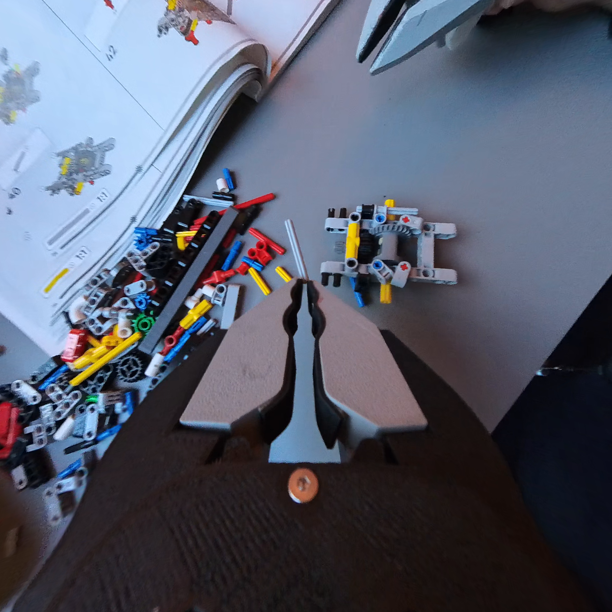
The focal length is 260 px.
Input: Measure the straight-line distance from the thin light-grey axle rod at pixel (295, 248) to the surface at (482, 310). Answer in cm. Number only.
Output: 13.9
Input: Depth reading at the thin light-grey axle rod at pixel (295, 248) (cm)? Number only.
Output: 15.4
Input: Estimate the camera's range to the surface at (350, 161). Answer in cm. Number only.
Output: 19.9
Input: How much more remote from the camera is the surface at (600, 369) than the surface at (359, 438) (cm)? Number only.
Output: 11.3
